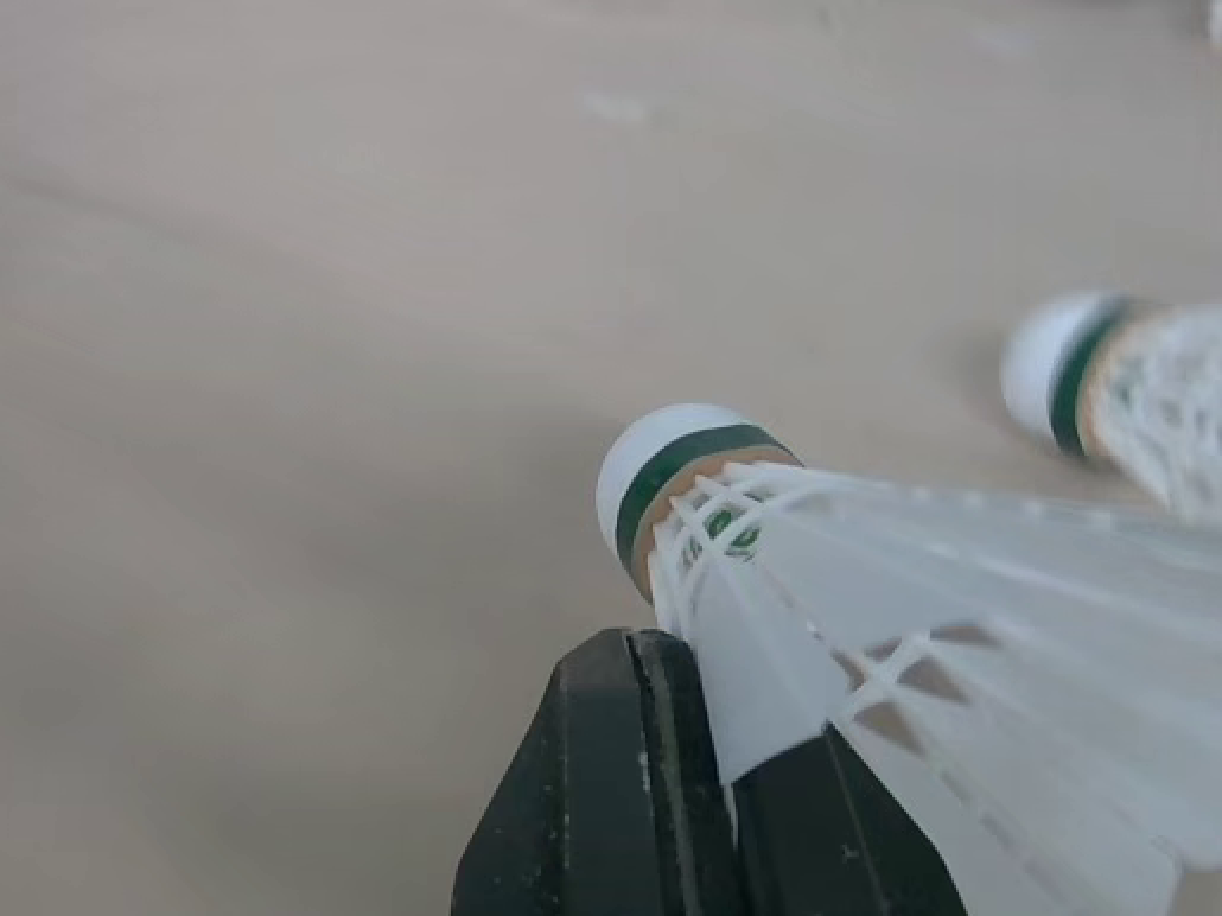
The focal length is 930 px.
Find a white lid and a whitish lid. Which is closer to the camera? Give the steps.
White lid: pixel (1045, 338), depth ≈ 18.2 cm
Whitish lid: pixel (677, 440), depth ≈ 11.5 cm
Depths: 11.5 < 18.2
Answer: whitish lid
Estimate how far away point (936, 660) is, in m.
0.107
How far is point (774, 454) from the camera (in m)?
0.113
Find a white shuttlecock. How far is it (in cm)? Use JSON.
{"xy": [993, 665], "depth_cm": 10.7}
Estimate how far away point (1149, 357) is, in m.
0.163
